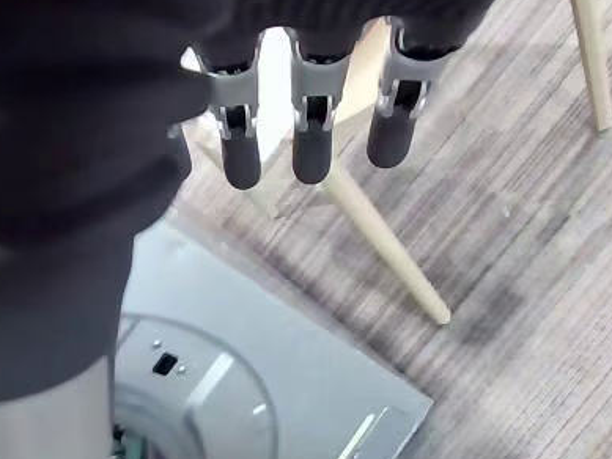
depth from camera for point (285, 362) 0.406 m
From the camera, how far is point (148, 159)? 0.060 m
Distance of point (383, 84) from the lens? 0.151 m
